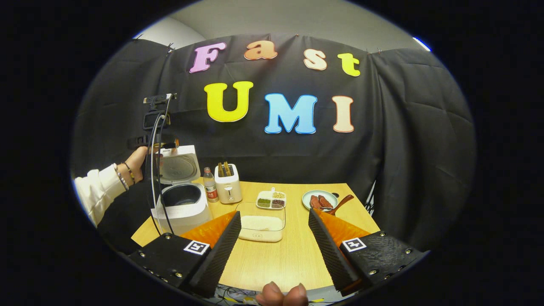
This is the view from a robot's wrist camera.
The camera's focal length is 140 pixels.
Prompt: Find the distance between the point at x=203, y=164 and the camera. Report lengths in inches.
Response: 35.6 in

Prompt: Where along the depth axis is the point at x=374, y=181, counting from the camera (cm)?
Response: 84.5 cm

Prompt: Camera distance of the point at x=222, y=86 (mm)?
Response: 732 mm

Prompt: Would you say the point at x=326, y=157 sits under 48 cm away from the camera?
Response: no

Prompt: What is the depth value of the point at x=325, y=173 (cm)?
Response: 97.6 cm

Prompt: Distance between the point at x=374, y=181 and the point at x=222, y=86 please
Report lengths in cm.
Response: 134.7 cm

